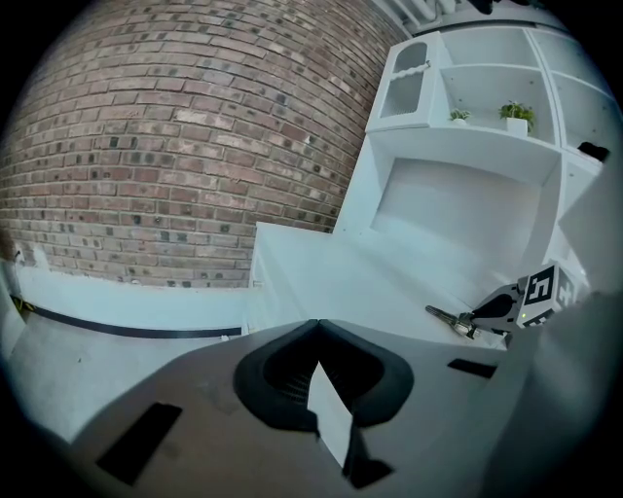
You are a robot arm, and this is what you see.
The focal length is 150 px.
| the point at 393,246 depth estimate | 25.7 inches |
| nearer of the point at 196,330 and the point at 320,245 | The point at 320,245 |
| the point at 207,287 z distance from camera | 24.7 inches |
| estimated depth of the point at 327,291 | 9.8 inches |
